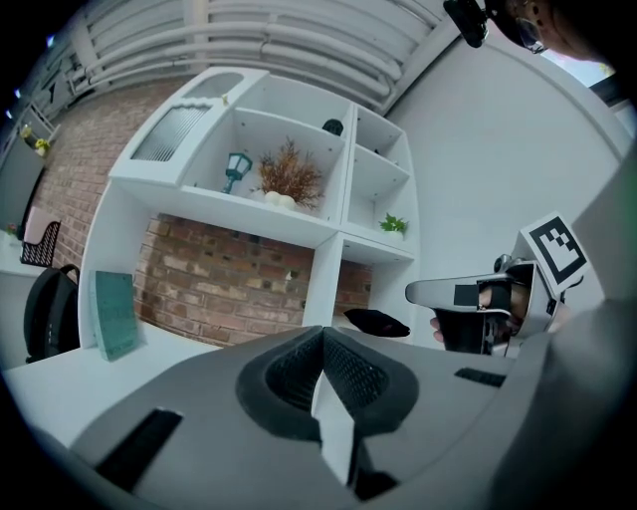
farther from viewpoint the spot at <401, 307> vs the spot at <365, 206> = spot at <365, 206>
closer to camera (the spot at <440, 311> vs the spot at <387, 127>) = spot at <440, 311>
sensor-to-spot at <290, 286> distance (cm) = 60.2
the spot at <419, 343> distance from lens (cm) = 50.8
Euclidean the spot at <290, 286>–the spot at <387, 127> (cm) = 87.1
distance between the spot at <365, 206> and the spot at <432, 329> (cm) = 61.5
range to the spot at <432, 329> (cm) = 47.7
